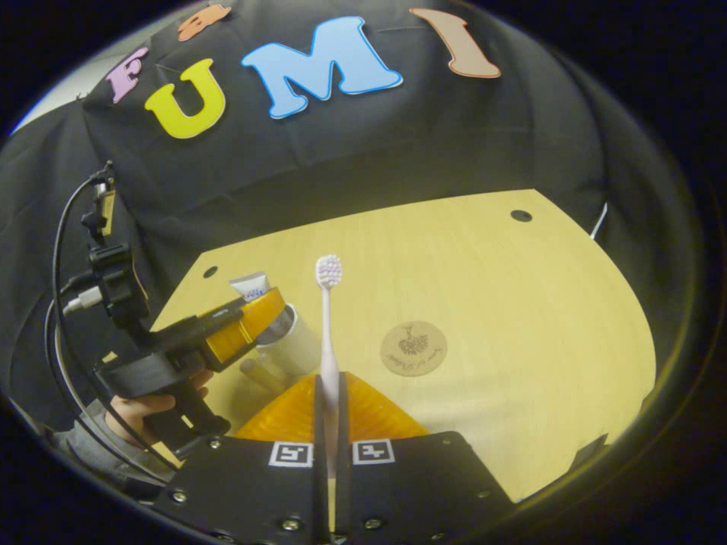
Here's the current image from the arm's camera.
Tell me how far into the scene the round cork coaster at pixel (413, 348) sits, measured from the camera. Give it in millimeters. Digits only.
315

I'd like the distance from the camera to the cup at pixel (297, 350). Give it in millimeters. Digits only.
279

distance camera the pale toothbrush at pixel (327, 325)
Give it in millimeters. Digits only.
159

Can you tell how far the table at pixel (525, 303) is from the camera? Give it in millimeters. Digits only.
322

The surface at (416, 429): less than 50 millimetres from camera?
no

Which is more close to camera, the surface at (437, 450) or the wooden handle at pixel (260, 371)?
surface at (437, 450)

